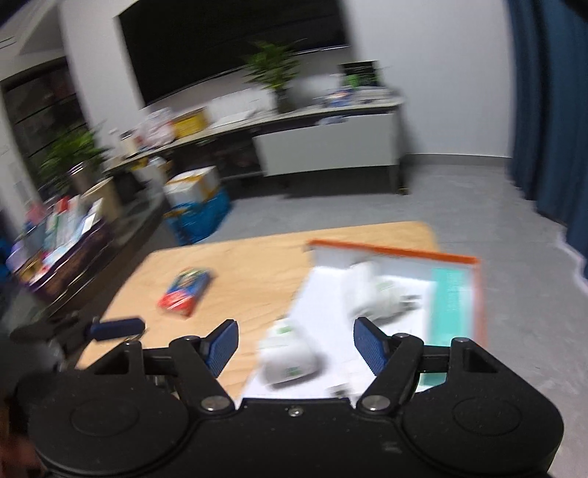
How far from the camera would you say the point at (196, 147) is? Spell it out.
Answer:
One hundred twenty-eight centimetres.
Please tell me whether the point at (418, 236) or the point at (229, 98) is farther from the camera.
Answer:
The point at (229, 98).
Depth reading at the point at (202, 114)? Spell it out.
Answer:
One hundred thirty-six centimetres.
